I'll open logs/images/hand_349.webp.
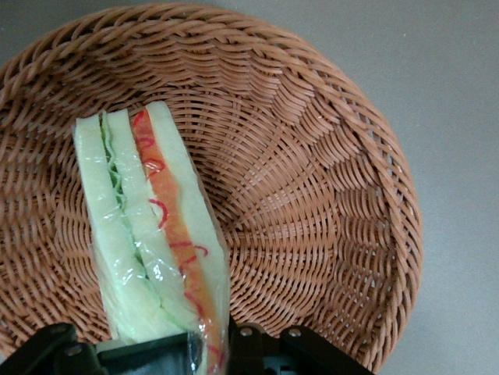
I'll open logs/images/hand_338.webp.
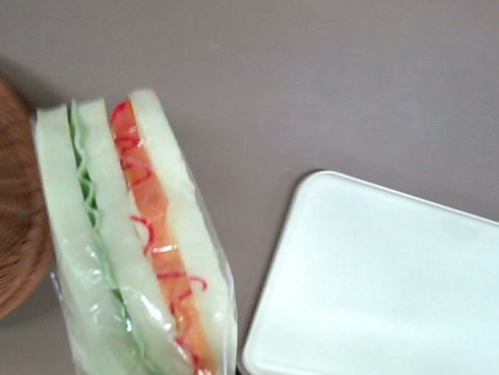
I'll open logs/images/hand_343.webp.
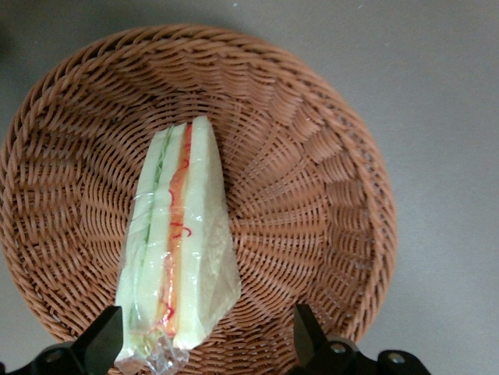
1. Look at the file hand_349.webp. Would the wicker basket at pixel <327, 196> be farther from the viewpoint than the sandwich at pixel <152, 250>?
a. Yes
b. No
a. Yes
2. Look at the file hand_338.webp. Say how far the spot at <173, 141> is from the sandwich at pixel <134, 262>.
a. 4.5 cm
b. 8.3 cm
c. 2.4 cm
a. 4.5 cm
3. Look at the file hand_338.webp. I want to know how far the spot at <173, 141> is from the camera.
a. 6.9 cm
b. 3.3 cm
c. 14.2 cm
c. 14.2 cm
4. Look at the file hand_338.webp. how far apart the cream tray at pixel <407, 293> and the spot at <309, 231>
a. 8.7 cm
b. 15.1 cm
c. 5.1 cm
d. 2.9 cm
b. 15.1 cm
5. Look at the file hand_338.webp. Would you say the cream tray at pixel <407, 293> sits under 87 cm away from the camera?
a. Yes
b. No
a. Yes
